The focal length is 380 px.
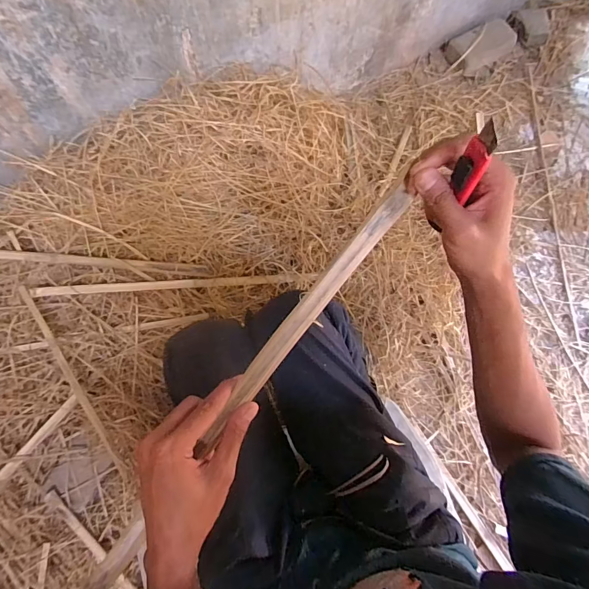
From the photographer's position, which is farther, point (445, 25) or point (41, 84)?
point (445, 25)

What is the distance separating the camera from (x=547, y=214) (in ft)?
3.56

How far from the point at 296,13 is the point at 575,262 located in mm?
963

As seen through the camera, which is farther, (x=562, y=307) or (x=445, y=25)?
(x=445, y=25)

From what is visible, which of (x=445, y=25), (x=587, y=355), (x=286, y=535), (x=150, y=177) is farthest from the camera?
(x=445, y=25)

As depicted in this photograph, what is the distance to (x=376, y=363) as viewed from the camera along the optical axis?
93.1cm

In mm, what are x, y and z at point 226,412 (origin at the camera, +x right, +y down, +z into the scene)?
(-64, 111, 358)

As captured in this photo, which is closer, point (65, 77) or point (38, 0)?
point (38, 0)

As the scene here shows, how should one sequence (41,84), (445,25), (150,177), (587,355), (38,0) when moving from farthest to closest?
(445,25) → (587,355) → (150,177) → (41,84) → (38,0)

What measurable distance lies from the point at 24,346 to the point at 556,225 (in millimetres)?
1401

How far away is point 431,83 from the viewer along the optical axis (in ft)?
3.87

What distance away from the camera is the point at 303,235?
3.106 ft

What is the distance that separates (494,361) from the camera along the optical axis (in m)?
0.40

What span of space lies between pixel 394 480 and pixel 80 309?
756 millimetres

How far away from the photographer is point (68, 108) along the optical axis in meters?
0.79

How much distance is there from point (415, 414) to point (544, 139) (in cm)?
90.7

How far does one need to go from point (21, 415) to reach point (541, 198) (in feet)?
4.79

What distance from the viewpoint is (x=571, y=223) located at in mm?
1081

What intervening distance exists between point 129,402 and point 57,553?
1.178 ft

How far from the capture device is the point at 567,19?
49.87 inches

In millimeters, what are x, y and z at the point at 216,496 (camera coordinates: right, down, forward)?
(-67, 175, 330)

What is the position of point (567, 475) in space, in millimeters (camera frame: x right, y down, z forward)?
(257, 170, 358)

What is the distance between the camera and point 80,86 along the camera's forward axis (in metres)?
0.77
